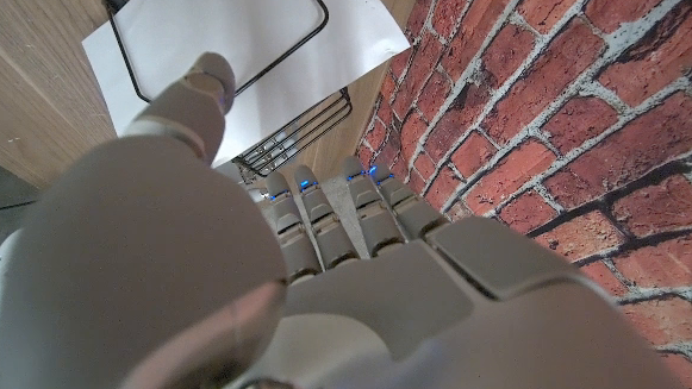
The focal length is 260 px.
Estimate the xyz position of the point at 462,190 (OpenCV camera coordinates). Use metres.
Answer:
(0.255, -0.007, 0.601)

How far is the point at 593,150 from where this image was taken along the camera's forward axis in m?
0.40

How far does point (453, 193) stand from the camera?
63.4cm

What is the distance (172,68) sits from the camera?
237 millimetres

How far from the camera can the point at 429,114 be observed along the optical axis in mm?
611

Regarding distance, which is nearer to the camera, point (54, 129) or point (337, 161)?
point (54, 129)

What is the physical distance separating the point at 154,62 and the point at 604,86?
529mm

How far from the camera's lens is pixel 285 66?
22.3cm

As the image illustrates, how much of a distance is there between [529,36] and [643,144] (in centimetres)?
19.4

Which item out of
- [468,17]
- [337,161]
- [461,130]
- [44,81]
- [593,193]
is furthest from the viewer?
[337,161]

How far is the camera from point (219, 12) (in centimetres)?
23.4

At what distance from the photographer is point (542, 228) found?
0.50 metres

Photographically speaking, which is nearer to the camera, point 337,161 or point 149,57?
point 149,57

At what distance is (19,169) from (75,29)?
0.23 meters

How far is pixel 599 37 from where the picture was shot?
35.2cm

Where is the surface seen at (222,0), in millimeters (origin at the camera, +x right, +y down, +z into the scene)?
(-112, -161, 235)

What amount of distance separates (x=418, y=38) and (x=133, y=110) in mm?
536

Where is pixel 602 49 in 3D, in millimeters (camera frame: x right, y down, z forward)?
(318, -167, 354)

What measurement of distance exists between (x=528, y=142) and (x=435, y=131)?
0.19 meters

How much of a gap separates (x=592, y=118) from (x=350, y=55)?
0.37 m

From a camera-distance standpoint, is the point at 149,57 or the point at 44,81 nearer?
the point at 149,57

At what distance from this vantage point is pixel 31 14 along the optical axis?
9.92 inches

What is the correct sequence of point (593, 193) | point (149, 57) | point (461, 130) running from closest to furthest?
point (149, 57) → point (593, 193) → point (461, 130)
